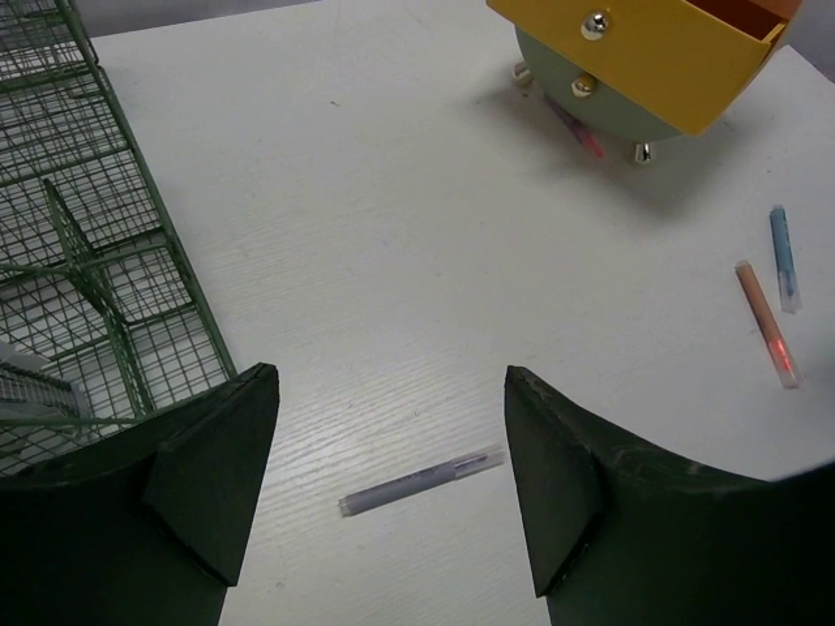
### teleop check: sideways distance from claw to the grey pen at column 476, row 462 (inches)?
2.1 inches right.

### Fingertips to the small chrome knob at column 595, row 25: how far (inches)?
14.3 inches.

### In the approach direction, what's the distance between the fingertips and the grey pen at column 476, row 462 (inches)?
2.8 inches.

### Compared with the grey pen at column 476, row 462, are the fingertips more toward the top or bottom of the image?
Top.

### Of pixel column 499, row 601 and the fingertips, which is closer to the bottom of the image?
Pixel column 499, row 601.

